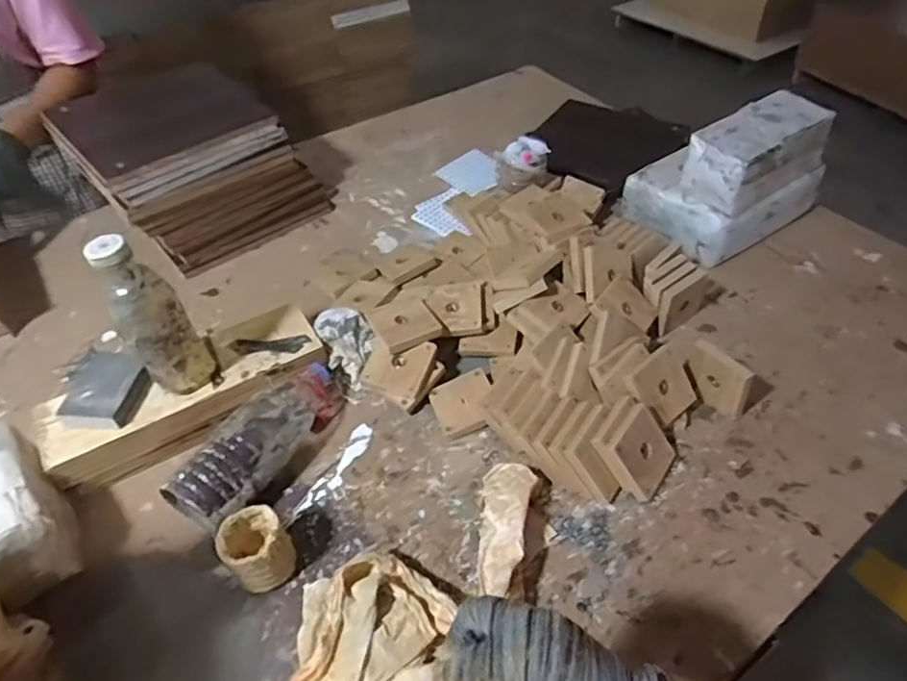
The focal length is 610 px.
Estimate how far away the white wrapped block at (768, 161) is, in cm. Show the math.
Endpoints: (689, 193), (830, 109)
Real span ≈ 27.4 cm
Apparent span = √((830 - 689)² + (193 - 109)²) = 164 px
Depth = focal length × real span / apparent span = 610 × 27.4 / 164 = 101.9 cm
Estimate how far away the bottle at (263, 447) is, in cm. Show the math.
Endpoints: (328, 367), (186, 517)
Real span ≈ 25.7 cm
Apparent span = √((328 - 186)² + (517 - 367)²) = 207 px
Depth = focal length × real span / apparent span = 610 × 25.7 / 207 = 75.7 cm
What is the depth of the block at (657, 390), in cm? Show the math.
Endpoints: (645, 360), (689, 409)
Real span ≈ 8.4 cm
Apparent span = √((689 - 645)² + (409 - 360)²) = 66 px
Depth = focal length × real span / apparent span = 610 × 8.4 / 66 = 77.6 cm
